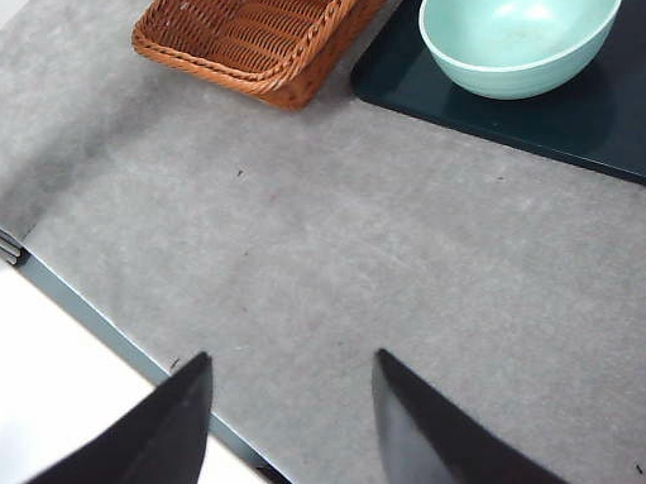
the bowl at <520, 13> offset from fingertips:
16.4 cm to the right, 7.1 cm up and 33.3 cm forward.
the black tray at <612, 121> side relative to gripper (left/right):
Right.
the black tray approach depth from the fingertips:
25.0 cm.
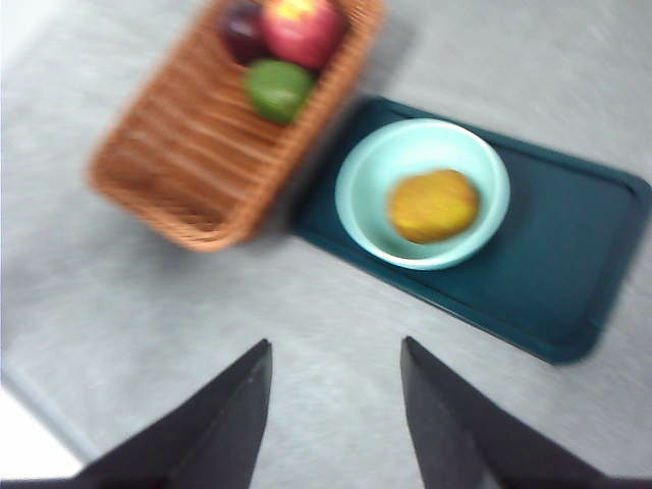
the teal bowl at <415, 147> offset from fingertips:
6.7 cm to the right, 0.9 cm up and 27.9 cm forward.
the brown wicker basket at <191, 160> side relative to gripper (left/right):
Left.
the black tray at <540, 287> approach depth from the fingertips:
20.7 cm.
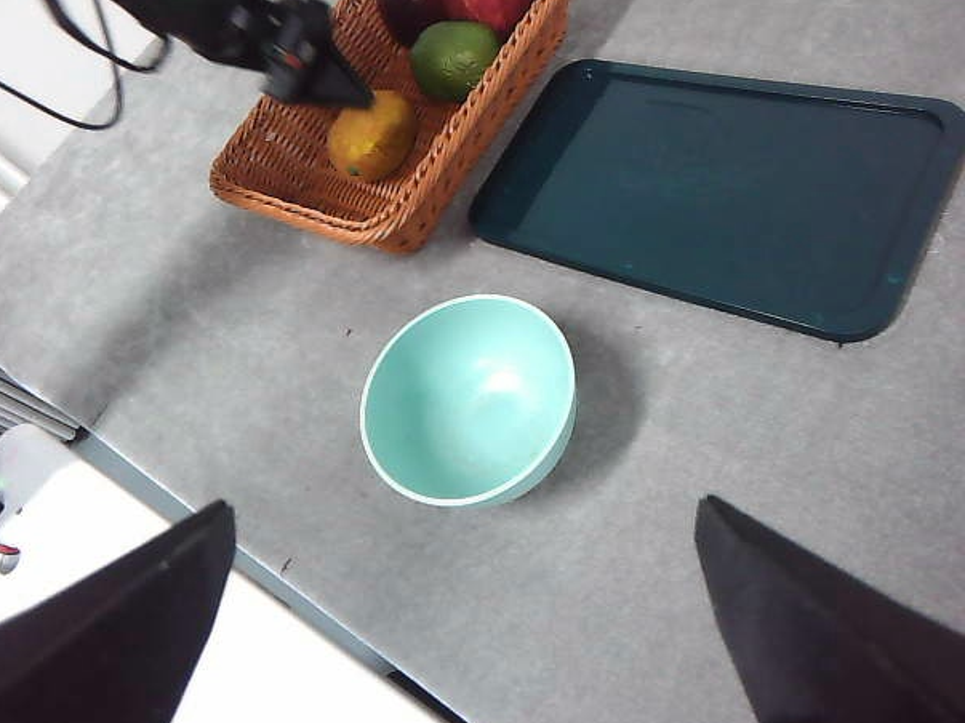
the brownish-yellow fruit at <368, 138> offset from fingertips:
6.9 cm to the left, 2.5 cm up and 43.1 cm forward.
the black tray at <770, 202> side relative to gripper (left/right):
Right.
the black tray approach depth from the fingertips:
31.9 cm.
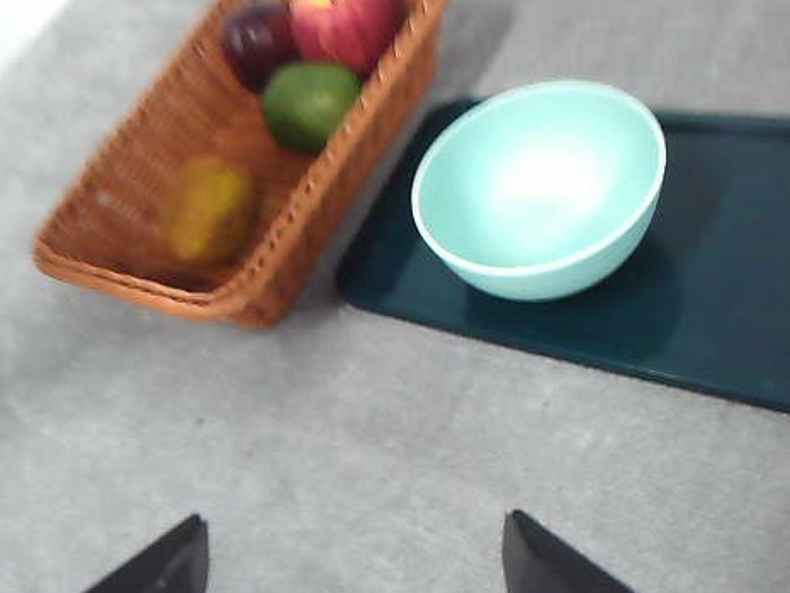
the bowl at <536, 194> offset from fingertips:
10.1 cm to the right, 0.2 cm up and 32.1 cm forward.
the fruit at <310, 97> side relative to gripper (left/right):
Left.
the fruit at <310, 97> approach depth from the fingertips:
39.0 cm.
